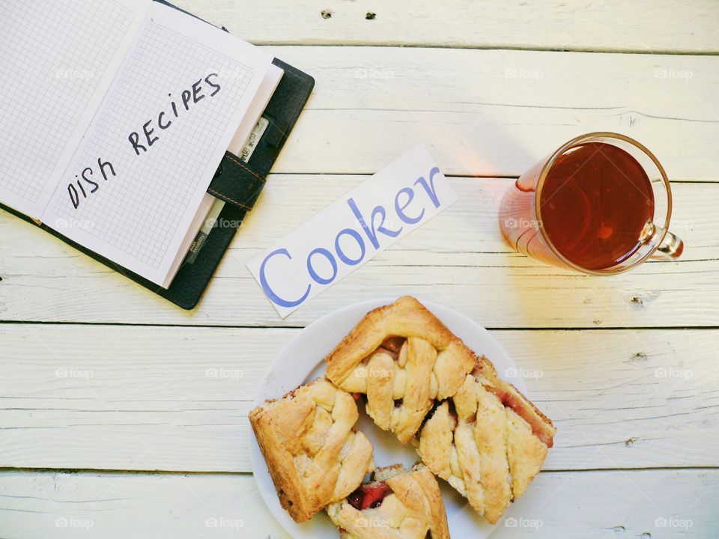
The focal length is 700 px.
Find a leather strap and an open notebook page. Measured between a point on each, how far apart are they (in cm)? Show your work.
Leather strap: pixel (237, 183), depth ~ 47.2 cm
Open notebook page: pixel (233, 149), depth ~ 47.9 cm
Difference in the image plane ~ 2.5 cm
Depth difference = 47.9 - 47.2 = 0.7 cm
Straight-line distance = sqrt(difference in the image plane**2 + depth difference**2) = sqrt(2.5**2 + 0.7**2) = 2.6 cm
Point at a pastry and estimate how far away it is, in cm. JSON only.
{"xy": [487, 441], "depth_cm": 43.4}
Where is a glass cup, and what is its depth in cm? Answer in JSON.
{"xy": [532, 206], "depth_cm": 42.3}
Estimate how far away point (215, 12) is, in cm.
49.5
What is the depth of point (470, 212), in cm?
49.9
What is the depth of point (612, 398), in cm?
50.2
